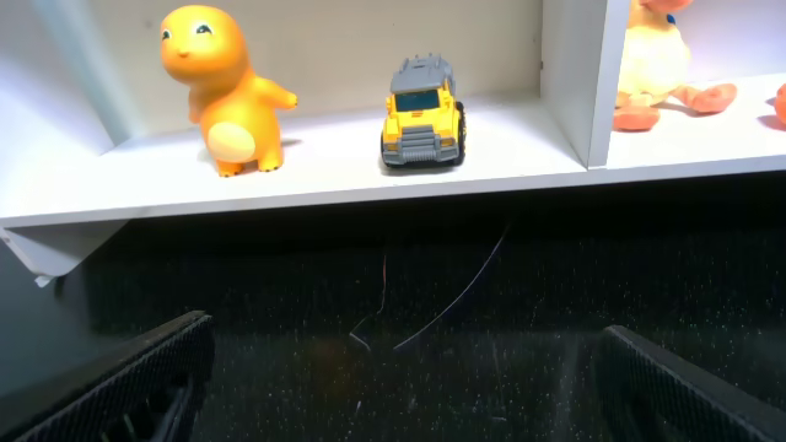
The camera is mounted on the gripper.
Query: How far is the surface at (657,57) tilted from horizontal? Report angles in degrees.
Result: 71
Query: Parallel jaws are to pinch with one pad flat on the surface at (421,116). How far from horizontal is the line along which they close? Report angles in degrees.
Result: 60
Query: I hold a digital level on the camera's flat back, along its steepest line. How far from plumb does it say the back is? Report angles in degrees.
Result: 33
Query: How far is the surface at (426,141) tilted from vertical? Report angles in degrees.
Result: 9
